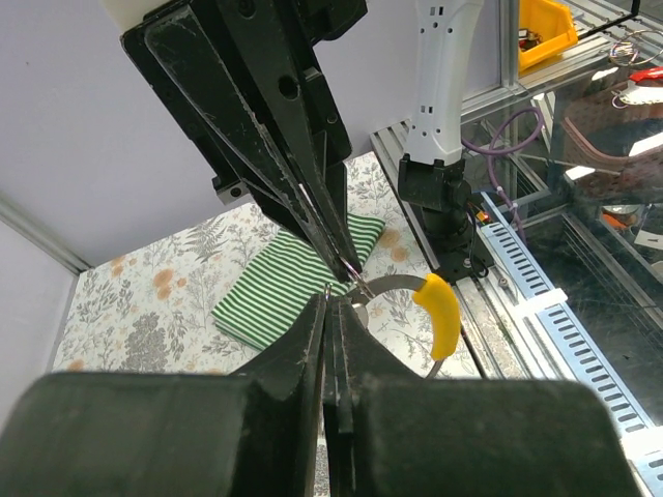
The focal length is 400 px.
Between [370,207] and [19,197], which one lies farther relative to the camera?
[19,197]

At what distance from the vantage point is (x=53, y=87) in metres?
0.669

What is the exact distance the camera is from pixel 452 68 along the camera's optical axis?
45.6 cm

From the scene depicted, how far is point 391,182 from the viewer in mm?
753

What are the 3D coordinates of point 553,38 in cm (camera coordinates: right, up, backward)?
(43.7, 42.7, -79.0)

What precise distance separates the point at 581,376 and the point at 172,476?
52.5 centimetres

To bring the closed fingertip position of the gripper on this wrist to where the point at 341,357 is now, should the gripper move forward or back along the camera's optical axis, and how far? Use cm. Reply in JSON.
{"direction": "back", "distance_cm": 6.3}

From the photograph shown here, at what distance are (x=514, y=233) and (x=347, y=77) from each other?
0.424m

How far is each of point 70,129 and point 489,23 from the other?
78.6 cm

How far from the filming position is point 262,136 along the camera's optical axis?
164 mm

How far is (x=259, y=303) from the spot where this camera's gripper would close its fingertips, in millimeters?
517

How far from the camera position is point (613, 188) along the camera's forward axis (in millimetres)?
583

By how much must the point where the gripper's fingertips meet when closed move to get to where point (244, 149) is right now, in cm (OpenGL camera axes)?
(-3.3, 6.1, -1.5)

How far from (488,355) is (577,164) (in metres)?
0.358

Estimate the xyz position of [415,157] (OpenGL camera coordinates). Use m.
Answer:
(0.106, 0.124, -0.520)

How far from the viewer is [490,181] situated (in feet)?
2.197

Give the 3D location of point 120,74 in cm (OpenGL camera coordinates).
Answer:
(-36.1, 30.4, -67.4)

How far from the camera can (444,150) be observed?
1.631ft

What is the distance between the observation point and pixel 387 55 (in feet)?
2.452

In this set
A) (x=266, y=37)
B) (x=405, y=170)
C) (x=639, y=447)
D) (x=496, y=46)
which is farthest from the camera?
(x=496, y=46)

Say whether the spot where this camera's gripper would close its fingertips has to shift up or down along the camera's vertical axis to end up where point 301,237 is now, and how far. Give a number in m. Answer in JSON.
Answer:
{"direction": "up", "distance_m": 0.026}

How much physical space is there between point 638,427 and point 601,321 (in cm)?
12.0

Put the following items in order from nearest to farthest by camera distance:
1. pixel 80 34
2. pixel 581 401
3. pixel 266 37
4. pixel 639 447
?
1. pixel 581 401
2. pixel 266 37
3. pixel 639 447
4. pixel 80 34

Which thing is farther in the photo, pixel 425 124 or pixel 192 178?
pixel 192 178

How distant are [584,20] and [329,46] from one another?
59.2 centimetres

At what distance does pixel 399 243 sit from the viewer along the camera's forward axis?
0.653m

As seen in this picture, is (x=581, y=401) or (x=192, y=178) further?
(x=192, y=178)
